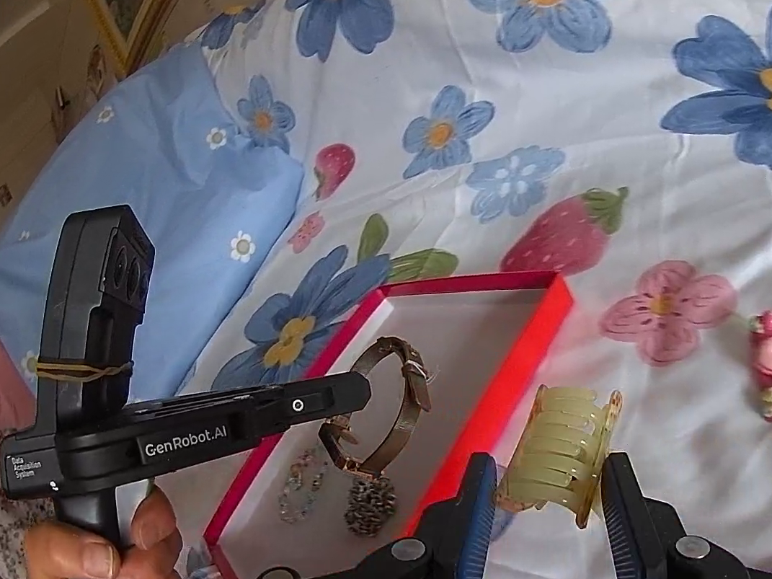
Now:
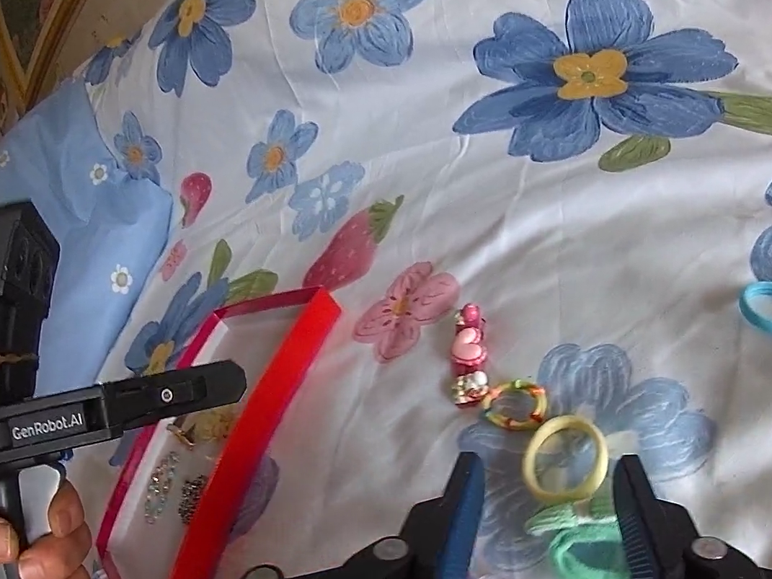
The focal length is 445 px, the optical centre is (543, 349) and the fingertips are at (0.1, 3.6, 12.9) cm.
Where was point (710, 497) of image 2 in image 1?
out of view
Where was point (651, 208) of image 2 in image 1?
out of view
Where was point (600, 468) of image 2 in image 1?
out of view
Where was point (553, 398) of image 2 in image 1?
out of view
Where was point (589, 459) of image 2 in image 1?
out of view
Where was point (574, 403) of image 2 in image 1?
out of view
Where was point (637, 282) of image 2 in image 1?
out of view
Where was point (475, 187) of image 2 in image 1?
[717, 189]
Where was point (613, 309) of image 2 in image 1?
out of view
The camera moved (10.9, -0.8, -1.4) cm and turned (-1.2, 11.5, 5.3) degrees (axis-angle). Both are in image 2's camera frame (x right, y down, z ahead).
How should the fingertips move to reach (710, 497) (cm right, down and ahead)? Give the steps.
Match in image 1: out of view, so can't triangulate
Depth ≈ 15.0 cm
Right of the camera ≈ 6.2 cm
Down from the camera ≈ 5.5 cm
Offset = (right, down, depth) - fingertips = (6.2, 5.5, 15.0) - (0.1, 3.6, 12.9) = (6.1, 1.9, 2.1) cm
Between the fingers? no
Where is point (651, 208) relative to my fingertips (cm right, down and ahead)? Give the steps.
Match in image 1: out of view, so can't triangulate
Depth ≈ 25.1 cm
Right of the camera ≈ 6.5 cm
Down from the camera ≈ -8.4 cm
Offset = (right, down, depth) - fingertips = (6.5, -8.4, 25.1) - (0.1, 3.6, 12.9) = (6.4, -12.0, 12.2) cm
Between the fingers? no
